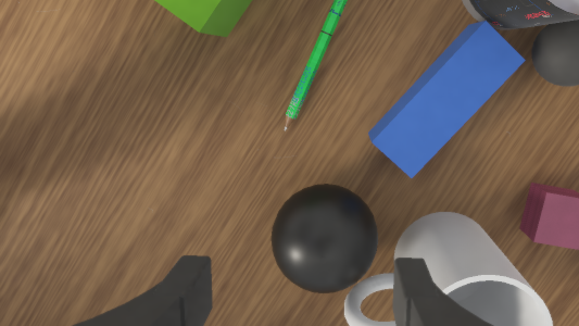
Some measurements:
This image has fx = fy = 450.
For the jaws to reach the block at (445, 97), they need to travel 7 cm right, 4 cm up and 14 cm forward.
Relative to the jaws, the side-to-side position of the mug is 7 cm right.
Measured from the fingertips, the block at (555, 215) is 22 cm away.
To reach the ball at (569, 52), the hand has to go right.
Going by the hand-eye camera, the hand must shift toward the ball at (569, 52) up.
